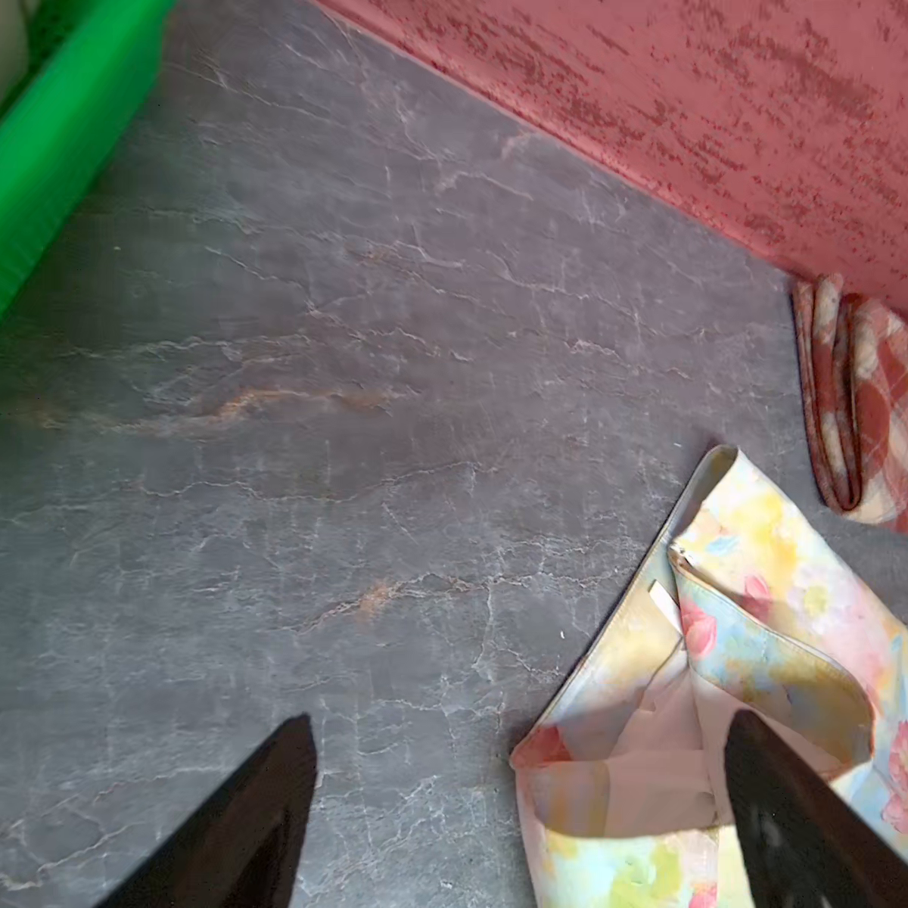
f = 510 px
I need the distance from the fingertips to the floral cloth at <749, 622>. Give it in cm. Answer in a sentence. Measured from the fingertips, the floral cloth at <749, 622> is 26.9 centimetres away.
